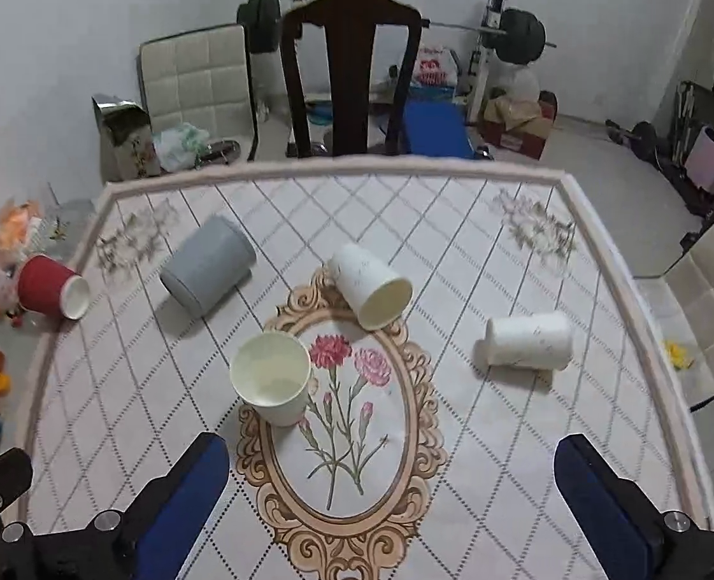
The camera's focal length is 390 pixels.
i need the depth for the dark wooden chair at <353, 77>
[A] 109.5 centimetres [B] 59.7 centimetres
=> A
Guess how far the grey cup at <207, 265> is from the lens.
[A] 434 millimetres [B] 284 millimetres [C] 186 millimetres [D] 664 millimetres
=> A
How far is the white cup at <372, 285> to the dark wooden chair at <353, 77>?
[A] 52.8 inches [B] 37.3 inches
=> B
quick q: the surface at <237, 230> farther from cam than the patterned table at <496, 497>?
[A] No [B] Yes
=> B
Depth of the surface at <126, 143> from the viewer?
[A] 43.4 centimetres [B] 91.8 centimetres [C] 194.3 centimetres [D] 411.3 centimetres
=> B
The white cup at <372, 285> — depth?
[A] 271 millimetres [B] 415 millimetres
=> B
